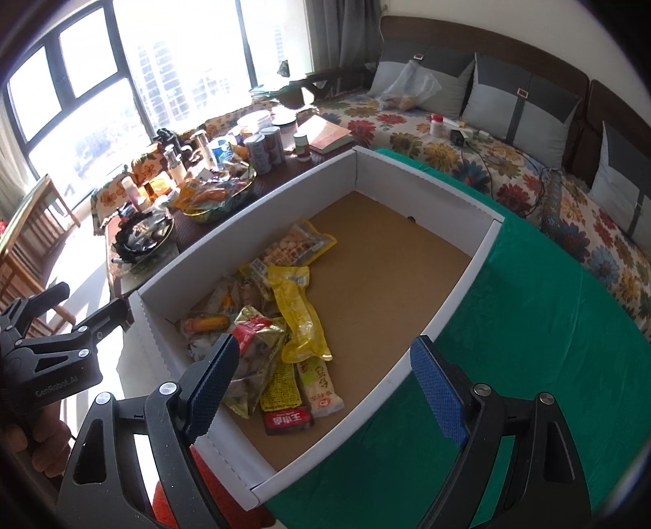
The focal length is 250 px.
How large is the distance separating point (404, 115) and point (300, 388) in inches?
47.72

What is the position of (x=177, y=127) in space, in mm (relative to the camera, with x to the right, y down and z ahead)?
(-1586, -1562, 2081)

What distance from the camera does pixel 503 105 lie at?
0.731 m

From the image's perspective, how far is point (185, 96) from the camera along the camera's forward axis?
6.282ft

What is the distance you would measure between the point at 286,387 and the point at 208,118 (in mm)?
1194

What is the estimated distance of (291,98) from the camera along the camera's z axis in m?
1.203

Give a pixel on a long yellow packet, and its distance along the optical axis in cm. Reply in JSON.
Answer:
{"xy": [299, 313], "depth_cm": 34.3}

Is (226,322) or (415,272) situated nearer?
(226,322)

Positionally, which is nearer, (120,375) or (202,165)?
(120,375)

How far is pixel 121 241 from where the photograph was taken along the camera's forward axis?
1.627 feet

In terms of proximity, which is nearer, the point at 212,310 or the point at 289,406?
the point at 289,406

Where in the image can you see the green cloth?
(549, 345)

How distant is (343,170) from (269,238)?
200 mm

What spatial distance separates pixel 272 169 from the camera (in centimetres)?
76.2

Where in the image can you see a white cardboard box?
[459, 281]

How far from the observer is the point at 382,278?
15.42 inches

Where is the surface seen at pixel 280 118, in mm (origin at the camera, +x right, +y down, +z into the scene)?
(-150, -544, 774)

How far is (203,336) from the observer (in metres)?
0.326

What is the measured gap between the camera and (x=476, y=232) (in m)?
0.356

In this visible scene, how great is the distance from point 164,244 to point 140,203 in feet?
0.851
